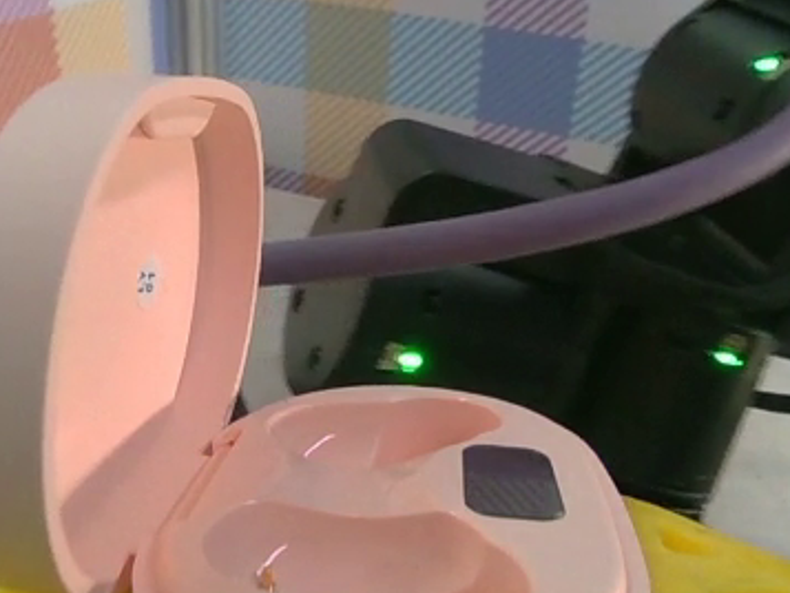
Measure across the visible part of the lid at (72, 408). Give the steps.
Physical size ≈ 3.8 cm
Endpoints: (33, 590), (144, 78)
Apparent size = √((144 − 33)² + (590 − 78)²) = 524 px
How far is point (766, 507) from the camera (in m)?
0.470
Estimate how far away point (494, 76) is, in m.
0.779
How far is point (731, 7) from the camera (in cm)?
22.5
